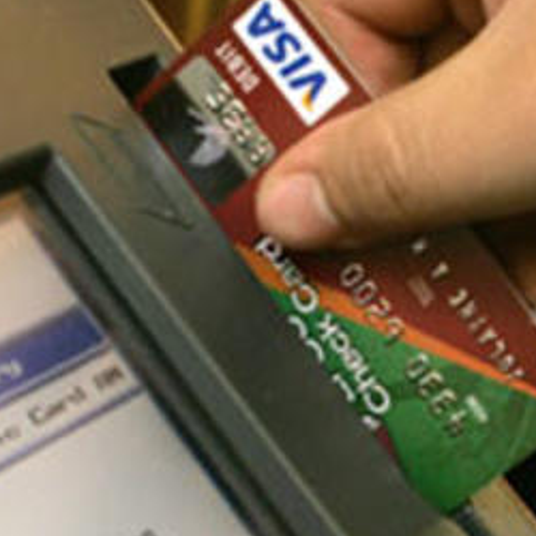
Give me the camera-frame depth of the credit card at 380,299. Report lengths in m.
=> 0.326
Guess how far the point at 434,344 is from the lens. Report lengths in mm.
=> 322
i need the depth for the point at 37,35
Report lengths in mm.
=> 324
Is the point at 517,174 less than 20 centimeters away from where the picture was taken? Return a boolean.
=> false
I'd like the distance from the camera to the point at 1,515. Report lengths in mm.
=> 300
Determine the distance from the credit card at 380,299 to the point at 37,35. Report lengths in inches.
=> 2.7
